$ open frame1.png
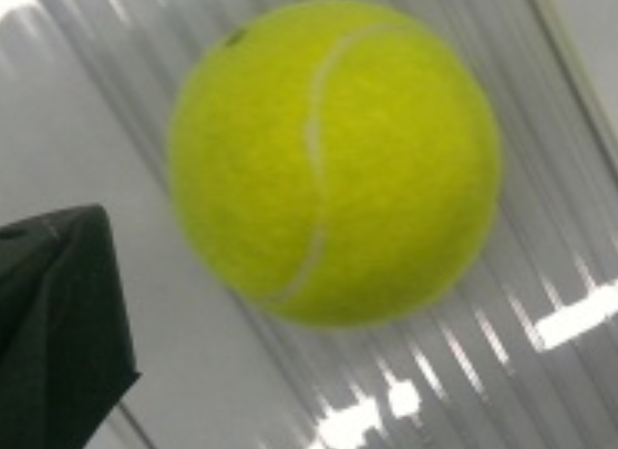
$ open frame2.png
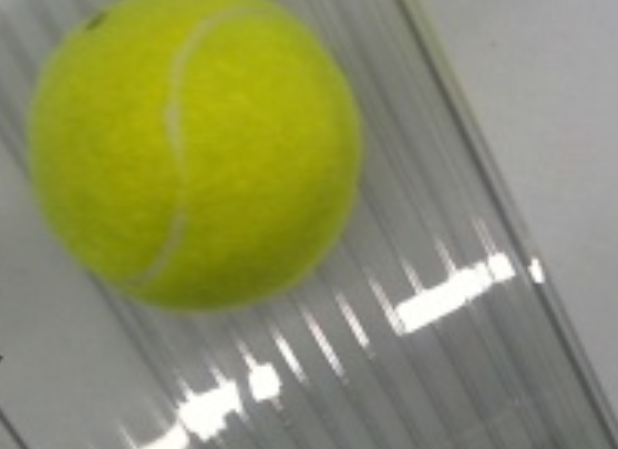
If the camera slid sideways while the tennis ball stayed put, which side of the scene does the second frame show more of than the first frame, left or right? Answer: Right.
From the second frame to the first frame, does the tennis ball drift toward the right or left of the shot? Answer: Right.
